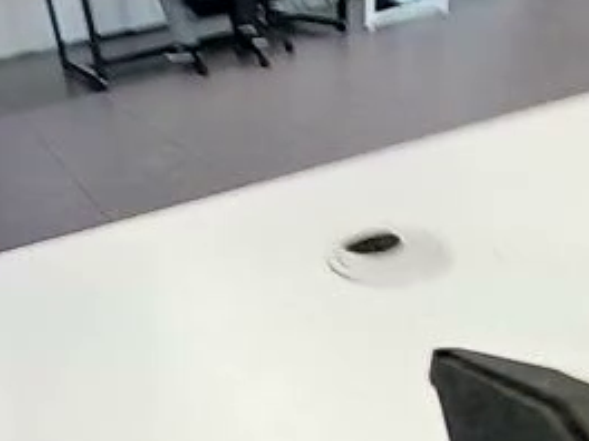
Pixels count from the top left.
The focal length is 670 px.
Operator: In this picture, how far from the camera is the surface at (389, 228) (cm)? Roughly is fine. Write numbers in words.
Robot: thirty-nine centimetres
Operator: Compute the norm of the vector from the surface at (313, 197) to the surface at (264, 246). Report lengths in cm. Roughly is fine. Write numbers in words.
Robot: seven centimetres
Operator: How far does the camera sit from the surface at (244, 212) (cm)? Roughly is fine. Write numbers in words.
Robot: forty-three centimetres
